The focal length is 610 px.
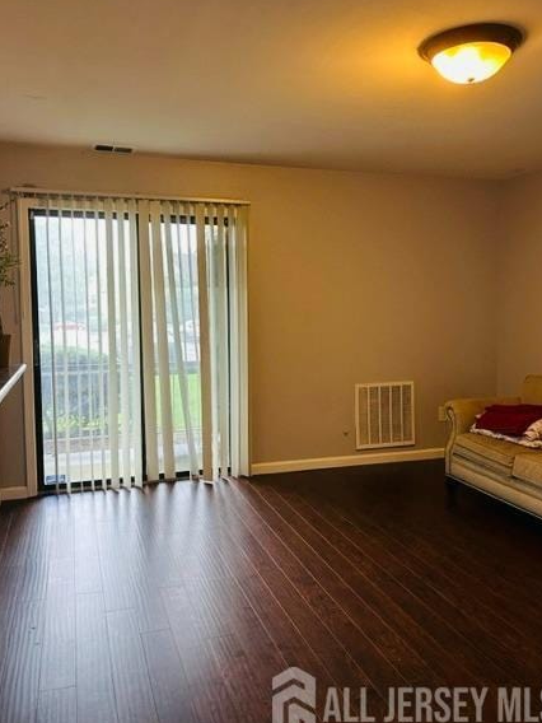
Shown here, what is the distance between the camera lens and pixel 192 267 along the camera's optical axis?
468cm

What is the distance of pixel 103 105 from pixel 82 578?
2525mm

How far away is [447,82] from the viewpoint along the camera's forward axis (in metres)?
3.02

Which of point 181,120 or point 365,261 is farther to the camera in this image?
point 365,261

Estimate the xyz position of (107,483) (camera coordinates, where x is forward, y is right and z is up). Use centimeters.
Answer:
(463, -123, -91)

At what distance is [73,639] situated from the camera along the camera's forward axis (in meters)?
2.60

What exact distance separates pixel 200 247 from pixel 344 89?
6.15 feet

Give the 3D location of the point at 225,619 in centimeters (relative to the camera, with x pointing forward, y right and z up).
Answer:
(274, -20, -115)

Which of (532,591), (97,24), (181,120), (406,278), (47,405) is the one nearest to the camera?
(97,24)

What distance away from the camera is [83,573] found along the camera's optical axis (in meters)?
3.22

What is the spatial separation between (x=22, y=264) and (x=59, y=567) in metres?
2.14

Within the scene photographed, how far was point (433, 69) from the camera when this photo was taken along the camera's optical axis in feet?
9.39

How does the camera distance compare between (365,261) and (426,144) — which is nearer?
(426,144)

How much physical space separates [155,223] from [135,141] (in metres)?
0.62

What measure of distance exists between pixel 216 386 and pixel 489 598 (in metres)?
2.58

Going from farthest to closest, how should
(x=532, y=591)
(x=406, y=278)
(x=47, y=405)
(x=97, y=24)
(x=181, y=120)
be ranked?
1. (x=406, y=278)
2. (x=47, y=405)
3. (x=181, y=120)
4. (x=532, y=591)
5. (x=97, y=24)

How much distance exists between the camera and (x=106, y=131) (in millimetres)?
3886

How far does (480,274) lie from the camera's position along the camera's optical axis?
219 inches

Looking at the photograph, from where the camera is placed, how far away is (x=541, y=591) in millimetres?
2985

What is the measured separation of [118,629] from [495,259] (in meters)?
4.54

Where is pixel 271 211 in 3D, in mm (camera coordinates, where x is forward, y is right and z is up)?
(4905, 5, 1205)

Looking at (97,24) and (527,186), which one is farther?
(527,186)

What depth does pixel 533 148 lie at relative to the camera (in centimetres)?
433
